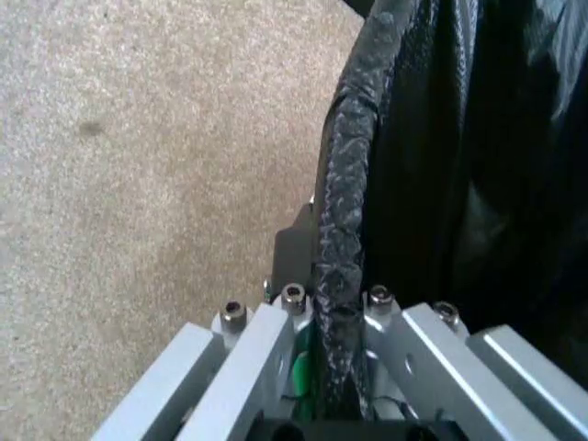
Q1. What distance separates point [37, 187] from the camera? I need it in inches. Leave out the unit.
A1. 10

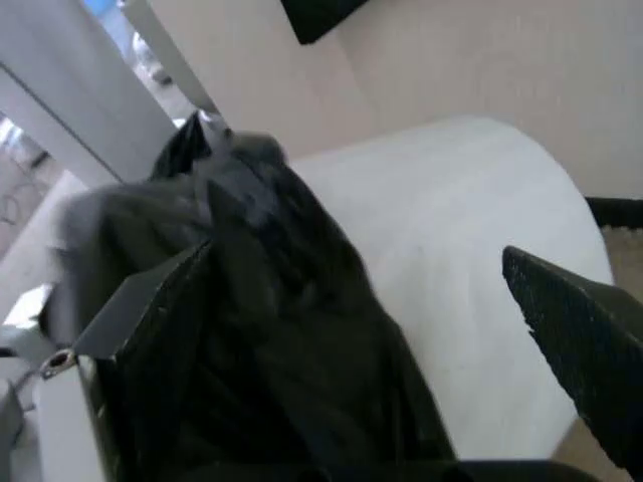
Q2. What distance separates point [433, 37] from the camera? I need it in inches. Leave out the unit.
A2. 19

